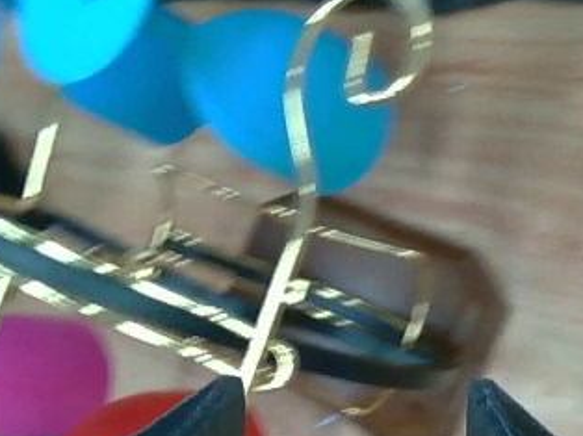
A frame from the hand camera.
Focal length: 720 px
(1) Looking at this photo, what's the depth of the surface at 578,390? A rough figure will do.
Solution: roughly 40 cm
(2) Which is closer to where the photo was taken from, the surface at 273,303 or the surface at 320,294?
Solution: the surface at 273,303
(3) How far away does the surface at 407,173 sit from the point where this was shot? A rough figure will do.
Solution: roughly 51 cm
